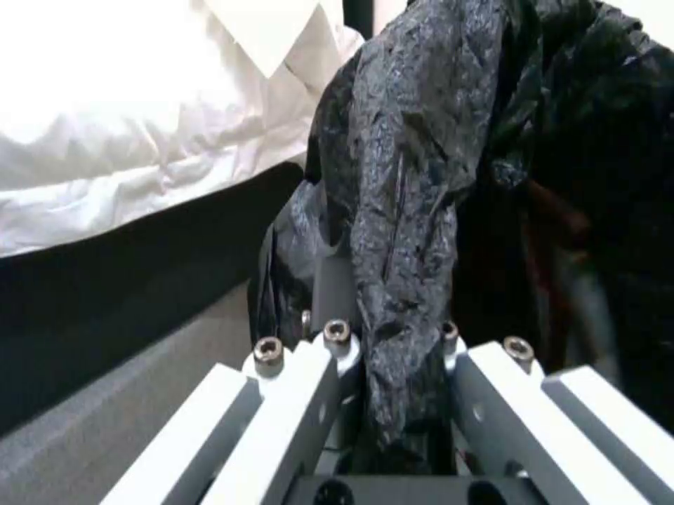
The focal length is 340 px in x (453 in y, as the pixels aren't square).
Q1. Measured from the camera, is the black bag liner seen at x=408, y=210 farther than the spot at x=170, y=365?
A) No
B) Yes
A1. A)

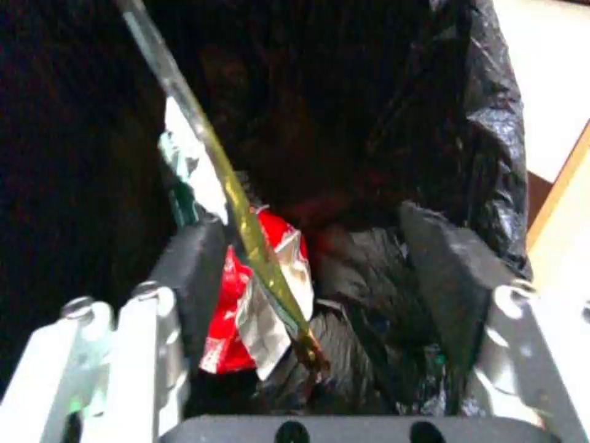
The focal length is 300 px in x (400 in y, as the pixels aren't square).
Q2. Measured from the camera, is the spot at x=542, y=165 farther than the spot at x=498, y=165?
A) No
B) Yes
A2. B)

